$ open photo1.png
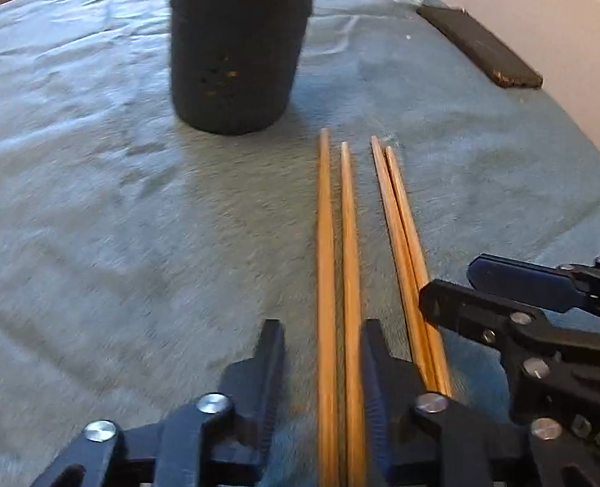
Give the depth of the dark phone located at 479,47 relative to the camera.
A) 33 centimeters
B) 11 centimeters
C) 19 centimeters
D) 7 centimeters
A
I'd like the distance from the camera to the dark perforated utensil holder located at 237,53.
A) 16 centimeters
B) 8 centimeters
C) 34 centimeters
A
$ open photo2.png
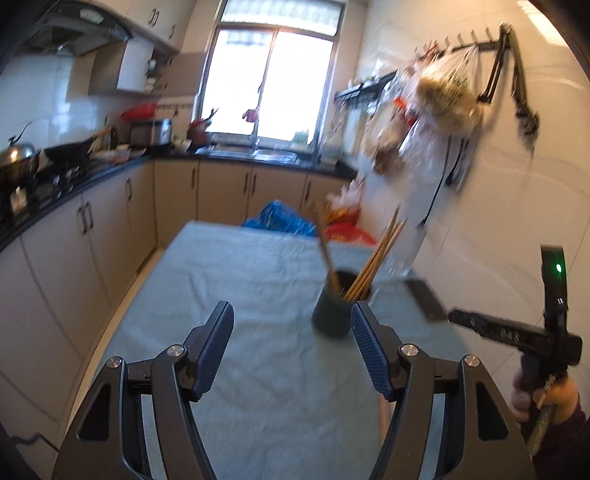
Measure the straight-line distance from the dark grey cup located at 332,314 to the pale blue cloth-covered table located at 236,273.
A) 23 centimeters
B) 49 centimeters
A
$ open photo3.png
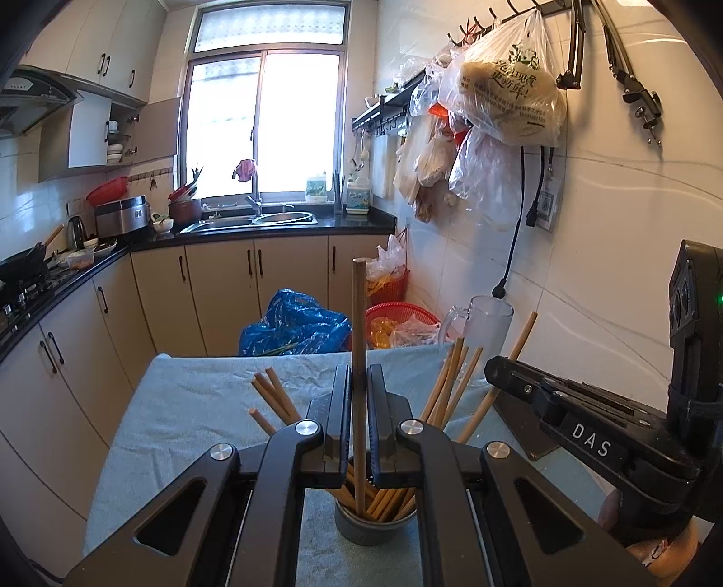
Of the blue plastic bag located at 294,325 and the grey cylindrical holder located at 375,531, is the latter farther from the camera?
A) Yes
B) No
B
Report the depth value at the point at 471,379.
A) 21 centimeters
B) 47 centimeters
B
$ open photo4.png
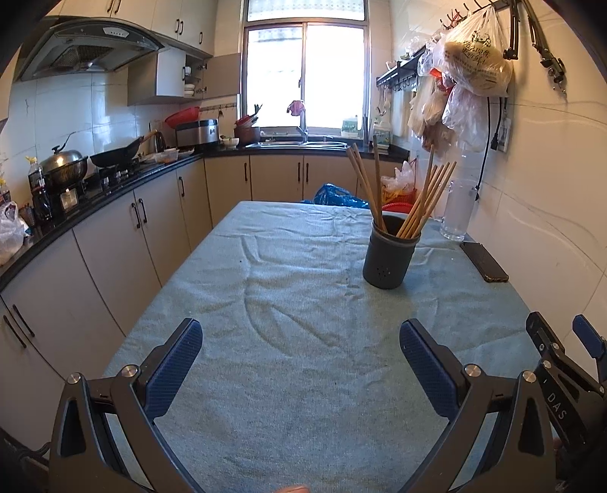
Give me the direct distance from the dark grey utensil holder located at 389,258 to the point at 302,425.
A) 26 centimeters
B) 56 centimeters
A
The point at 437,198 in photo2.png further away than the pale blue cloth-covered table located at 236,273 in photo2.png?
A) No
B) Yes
B
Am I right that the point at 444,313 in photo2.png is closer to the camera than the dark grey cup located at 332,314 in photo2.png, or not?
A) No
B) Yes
A
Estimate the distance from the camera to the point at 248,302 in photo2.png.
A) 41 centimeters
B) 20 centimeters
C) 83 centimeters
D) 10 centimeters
A
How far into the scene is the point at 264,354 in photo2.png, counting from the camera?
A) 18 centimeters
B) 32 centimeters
B
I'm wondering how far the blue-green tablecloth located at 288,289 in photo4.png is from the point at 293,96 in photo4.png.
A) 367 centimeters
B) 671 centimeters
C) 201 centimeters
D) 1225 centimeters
C
